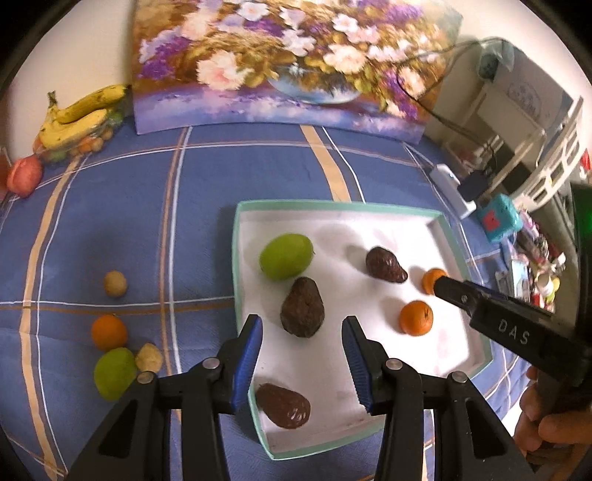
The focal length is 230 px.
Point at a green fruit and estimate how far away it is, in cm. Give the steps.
Position in the image: (286, 256)
Edge pixels: (259, 263), (312, 248)
Size in the image = √((312 − 259)² + (263 − 248)²) = 55 px
Actual size ≈ 4.8 cm
Depth = focal length × actual size / size in the image = 230 × 4.8 / 55 = 20.1 cm
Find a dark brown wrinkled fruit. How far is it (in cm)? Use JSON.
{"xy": [284, 406], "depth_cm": 14.1}
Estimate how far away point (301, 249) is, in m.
0.196
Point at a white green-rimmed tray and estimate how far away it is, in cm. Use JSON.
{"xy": [342, 231], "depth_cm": 26.0}
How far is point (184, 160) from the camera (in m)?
0.258
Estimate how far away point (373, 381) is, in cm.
6.7
